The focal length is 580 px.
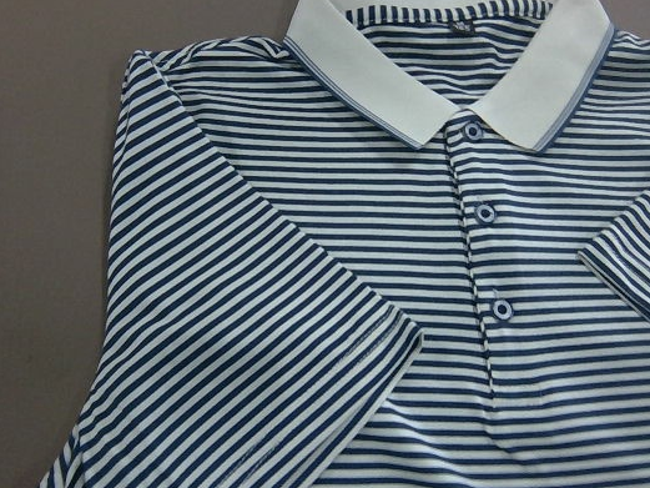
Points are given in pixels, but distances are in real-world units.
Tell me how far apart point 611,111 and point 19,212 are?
12.93 inches

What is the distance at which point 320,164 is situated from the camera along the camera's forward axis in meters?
0.307

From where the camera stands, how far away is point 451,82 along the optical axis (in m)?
0.334

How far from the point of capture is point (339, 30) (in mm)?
322

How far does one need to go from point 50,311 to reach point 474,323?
20.2cm

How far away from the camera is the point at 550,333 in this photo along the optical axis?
286 mm

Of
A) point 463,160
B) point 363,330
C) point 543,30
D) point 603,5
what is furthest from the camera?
point 603,5

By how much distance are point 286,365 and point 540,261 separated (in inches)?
5.49

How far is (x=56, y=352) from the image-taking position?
263 mm

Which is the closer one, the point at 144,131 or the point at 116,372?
the point at 116,372

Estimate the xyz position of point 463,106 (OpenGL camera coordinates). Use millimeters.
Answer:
(78, 78, -328)

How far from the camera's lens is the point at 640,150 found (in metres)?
0.328

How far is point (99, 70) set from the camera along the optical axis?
31.4 centimetres

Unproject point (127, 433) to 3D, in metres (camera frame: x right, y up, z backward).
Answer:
(-0.086, -0.082, -0.252)

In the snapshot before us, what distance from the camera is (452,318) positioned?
287 mm

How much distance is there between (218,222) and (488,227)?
0.136 metres

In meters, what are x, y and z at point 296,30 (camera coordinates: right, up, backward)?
(-0.016, 0.119, -0.321)

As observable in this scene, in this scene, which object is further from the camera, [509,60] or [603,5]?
[603,5]

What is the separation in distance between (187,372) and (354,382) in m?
0.076

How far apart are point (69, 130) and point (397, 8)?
0.195 m

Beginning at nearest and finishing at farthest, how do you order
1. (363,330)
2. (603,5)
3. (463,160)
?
(363,330), (463,160), (603,5)

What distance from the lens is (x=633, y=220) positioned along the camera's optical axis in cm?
31.1

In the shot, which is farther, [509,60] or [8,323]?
[509,60]
